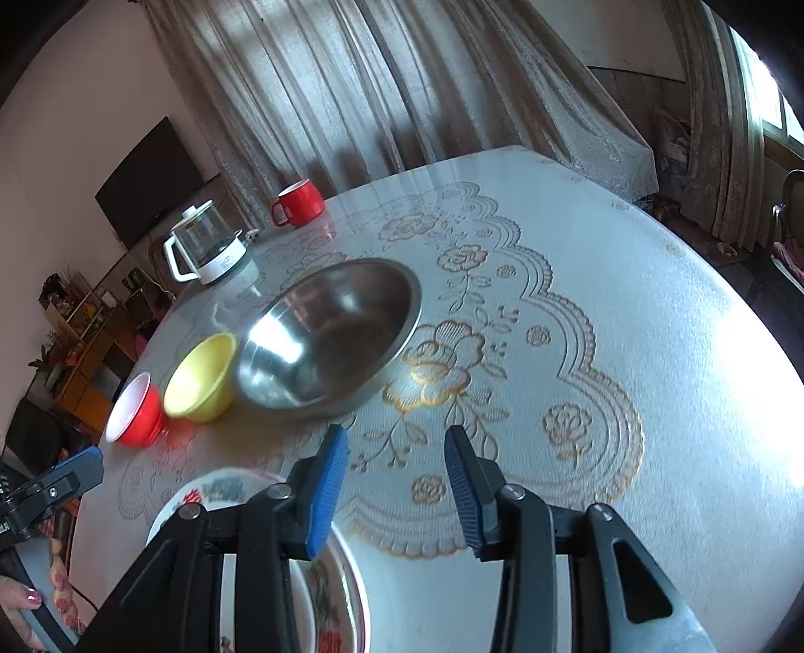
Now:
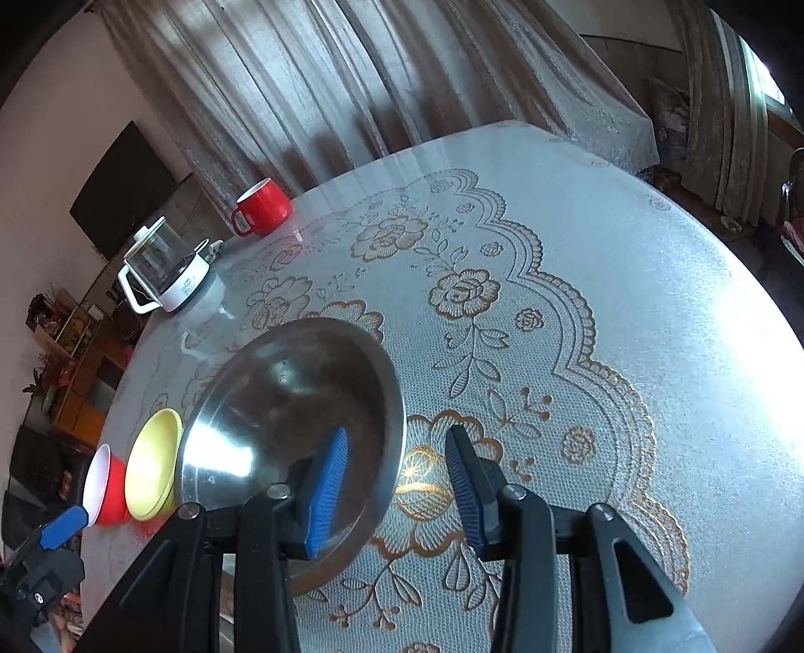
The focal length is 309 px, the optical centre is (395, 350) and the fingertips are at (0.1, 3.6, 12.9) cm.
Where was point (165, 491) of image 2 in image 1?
[207, 393]
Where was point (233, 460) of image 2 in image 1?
[288, 349]
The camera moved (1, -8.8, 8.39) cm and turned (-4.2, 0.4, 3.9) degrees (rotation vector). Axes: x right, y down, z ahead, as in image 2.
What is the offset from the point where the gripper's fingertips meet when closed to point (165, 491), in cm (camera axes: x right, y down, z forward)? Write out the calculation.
Match in image 1: (207, 393)
Lens distortion: too large to triangulate
Depth ≈ 17.9 cm
Right of the camera ≈ -18.6 cm
Down from the camera ≈ 11.4 cm
From the fingertips = (right, down, depth) − fingertips = (-18.6, 11.4, 17.9) − (0.1, 3.6, 12.9) = (-18.7, 7.8, 5.0) cm
Between the fingers? no
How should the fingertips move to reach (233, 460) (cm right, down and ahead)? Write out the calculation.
Match in image 1: (288, 349)
Lens distortion: too large to triangulate
Depth ≈ 19.7 cm
Right of the camera ≈ -12.0 cm
Down from the camera ≈ 8.2 cm
From the fingertips = (right, down, depth) − fingertips = (-12.0, 8.2, 19.7) − (0.1, 3.6, 12.9) = (-12.1, 4.6, 6.8) cm
Between the fingers? no
